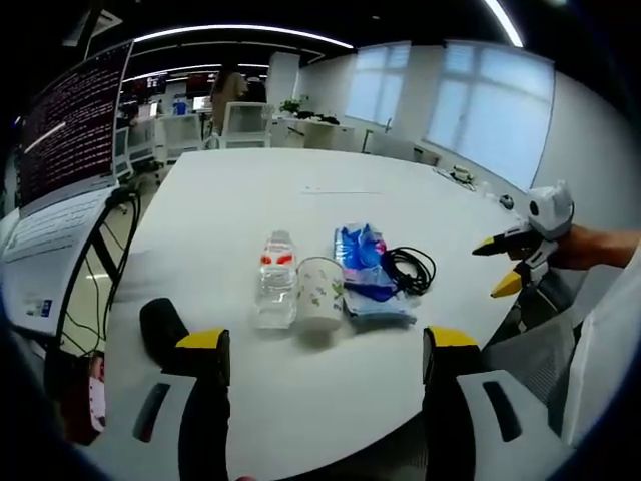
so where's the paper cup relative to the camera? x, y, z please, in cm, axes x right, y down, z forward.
(-0.7, 6.3, 23.8)
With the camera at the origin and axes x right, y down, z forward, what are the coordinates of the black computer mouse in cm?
(-20.2, 10.4, 18.7)
